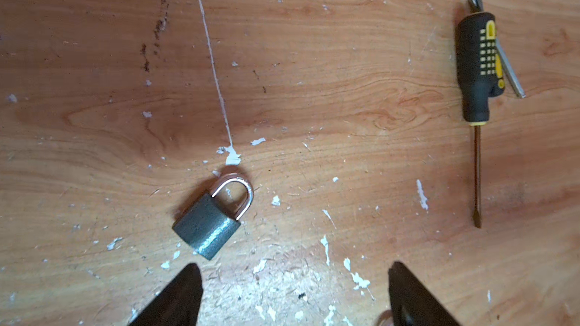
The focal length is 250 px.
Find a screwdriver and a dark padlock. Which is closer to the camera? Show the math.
Screwdriver: at (480, 74), depth ≈ 22.2 cm
Dark padlock: at (204, 227), depth ≈ 15.5 cm
Comparison: 15.5 < 22.2
Answer: dark padlock
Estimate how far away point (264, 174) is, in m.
0.181
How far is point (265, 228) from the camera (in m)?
0.181
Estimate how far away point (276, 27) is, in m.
0.183
